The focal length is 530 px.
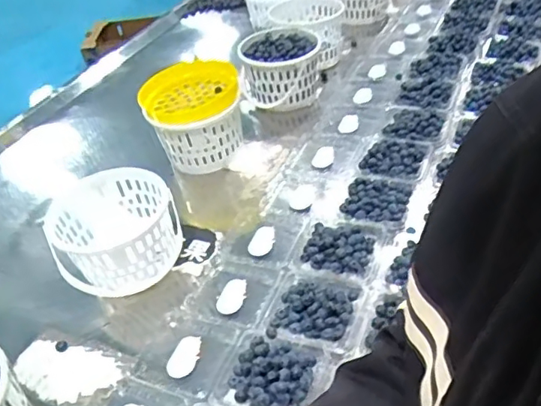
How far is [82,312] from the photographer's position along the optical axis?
79.8 centimetres

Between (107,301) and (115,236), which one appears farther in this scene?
(115,236)

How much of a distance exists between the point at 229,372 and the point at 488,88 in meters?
0.807

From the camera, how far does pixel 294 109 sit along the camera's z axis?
115.5 centimetres

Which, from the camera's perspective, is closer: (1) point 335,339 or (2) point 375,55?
(1) point 335,339

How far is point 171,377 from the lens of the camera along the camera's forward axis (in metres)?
0.684

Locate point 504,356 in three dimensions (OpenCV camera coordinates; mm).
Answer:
(92, 60, 200)

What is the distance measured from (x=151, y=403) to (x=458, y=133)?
729 mm

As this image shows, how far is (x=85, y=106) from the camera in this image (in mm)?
1473

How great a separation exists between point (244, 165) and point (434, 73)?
48.2 cm

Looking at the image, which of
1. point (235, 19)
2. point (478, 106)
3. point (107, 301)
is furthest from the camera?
point (235, 19)

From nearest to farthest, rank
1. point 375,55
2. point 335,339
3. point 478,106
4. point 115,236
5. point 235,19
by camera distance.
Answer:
point 335,339, point 115,236, point 478,106, point 375,55, point 235,19

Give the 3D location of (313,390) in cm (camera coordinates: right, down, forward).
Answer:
(5.1, 22.4, 61.7)

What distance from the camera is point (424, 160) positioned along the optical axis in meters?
0.921

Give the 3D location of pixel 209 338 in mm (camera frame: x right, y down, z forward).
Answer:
(-84, 186, 725)

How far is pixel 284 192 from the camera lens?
938 mm

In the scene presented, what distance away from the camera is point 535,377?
183 mm

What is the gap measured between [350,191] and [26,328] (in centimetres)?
54.4

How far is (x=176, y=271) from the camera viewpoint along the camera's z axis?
2.756ft

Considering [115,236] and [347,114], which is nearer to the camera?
[115,236]

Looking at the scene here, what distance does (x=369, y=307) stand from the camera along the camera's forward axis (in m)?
0.692

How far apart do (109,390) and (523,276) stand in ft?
2.002

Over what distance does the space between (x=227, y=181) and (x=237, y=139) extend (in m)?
0.083
